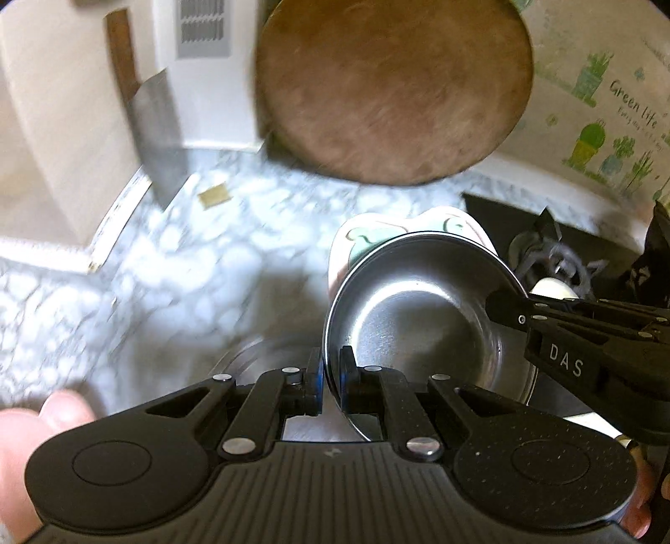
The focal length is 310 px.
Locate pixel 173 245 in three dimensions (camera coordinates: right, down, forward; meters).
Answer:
(-0.212, -0.045, 0.382)

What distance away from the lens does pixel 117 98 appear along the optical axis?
0.257m

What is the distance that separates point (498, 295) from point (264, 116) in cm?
40.7

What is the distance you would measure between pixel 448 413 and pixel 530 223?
1.895ft

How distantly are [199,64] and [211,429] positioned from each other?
1.435ft

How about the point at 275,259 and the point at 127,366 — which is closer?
the point at 127,366

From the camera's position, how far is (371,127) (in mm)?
401

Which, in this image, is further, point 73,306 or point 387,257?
point 73,306

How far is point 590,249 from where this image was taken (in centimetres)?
50.9

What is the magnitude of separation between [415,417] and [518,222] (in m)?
0.560

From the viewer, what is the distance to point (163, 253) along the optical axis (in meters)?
0.372

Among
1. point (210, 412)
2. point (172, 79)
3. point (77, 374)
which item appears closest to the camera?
point (210, 412)

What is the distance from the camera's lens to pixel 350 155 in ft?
1.459

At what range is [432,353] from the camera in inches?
6.88

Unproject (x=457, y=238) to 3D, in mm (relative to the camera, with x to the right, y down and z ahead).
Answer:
(68, -22, 159)

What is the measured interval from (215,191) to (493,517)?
18.73 inches

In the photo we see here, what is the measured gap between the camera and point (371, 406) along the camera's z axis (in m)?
0.099

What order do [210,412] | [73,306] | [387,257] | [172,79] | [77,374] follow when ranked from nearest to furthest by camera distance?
[210,412]
[387,257]
[77,374]
[73,306]
[172,79]

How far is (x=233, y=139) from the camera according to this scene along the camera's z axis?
1.401 feet

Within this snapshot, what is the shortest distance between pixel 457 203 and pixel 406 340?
0.415 m

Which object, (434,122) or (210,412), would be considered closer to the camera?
(210,412)

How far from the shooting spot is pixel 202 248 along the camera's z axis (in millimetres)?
385

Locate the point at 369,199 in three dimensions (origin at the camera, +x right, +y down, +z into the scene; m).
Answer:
(0.059, -0.124, 0.479)
